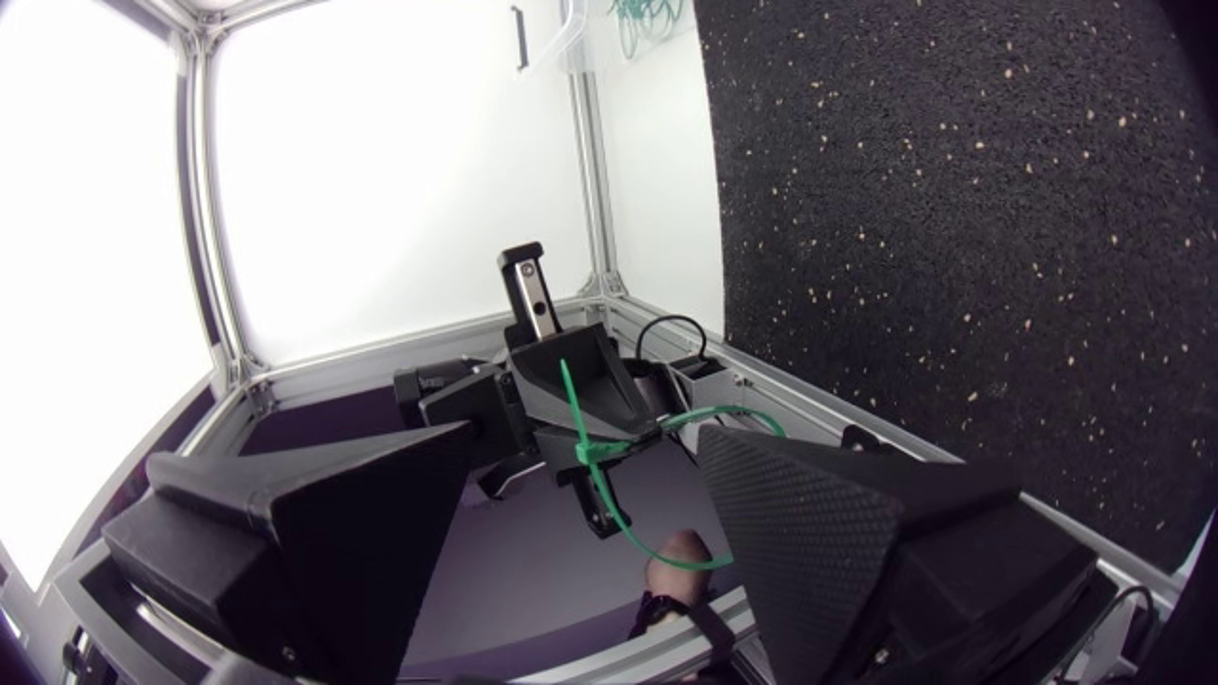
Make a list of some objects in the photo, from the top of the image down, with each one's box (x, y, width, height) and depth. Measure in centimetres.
- black phone clamp mount: [394, 244, 268, 294]; 21.8 cm
- green zip tie: [560, 360, 173, 211]; 13.2 cm

